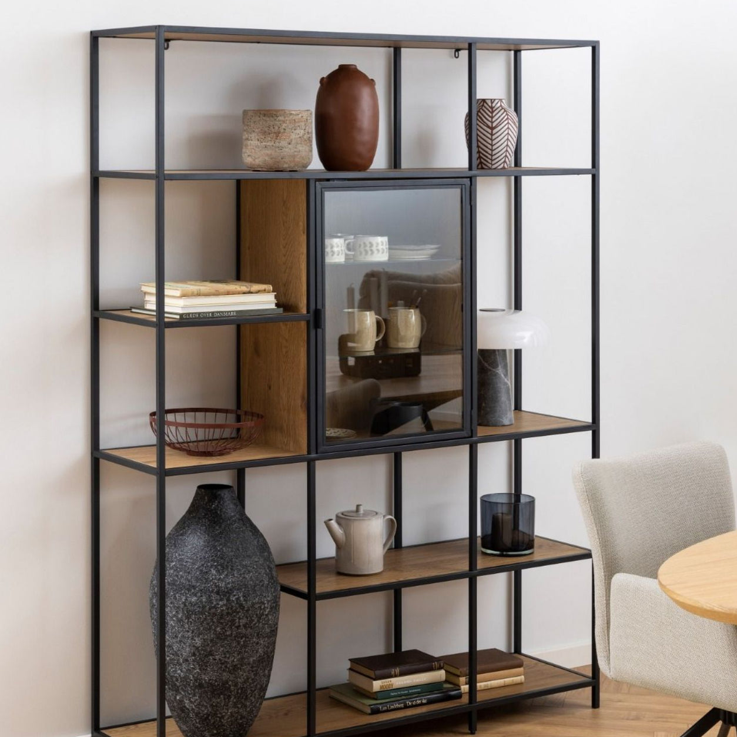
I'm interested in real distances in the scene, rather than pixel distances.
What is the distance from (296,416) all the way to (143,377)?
0.46 metres

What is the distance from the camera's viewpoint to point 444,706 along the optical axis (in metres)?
5.73

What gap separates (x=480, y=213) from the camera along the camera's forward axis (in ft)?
20.4

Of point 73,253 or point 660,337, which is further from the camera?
point 660,337

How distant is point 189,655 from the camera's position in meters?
4.99

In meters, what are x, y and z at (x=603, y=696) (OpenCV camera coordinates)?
(0.72, 1.01, 6.24)

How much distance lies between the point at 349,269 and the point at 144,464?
30.1 inches

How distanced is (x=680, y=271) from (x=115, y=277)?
2.35 m

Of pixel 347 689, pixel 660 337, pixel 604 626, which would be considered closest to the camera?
pixel 604 626

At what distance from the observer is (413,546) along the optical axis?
6.12 m

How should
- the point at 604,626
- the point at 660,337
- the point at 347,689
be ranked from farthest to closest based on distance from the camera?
the point at 660,337
the point at 347,689
the point at 604,626

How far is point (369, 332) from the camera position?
5.32m

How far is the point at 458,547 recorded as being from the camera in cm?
611

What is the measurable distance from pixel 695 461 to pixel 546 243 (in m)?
1.61

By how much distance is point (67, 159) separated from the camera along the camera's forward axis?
5.13 meters

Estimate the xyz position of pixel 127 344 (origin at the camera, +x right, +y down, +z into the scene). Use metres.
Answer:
(-0.63, -0.06, 5.34)

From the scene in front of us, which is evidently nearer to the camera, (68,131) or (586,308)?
(68,131)

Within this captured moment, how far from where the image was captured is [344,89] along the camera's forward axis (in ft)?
17.2

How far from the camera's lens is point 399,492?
6.01 meters

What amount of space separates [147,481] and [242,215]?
2.49 feet

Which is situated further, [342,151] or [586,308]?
[586,308]

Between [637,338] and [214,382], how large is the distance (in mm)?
1799

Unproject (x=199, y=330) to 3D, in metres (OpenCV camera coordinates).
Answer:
(-0.46, -0.10, 5.49)
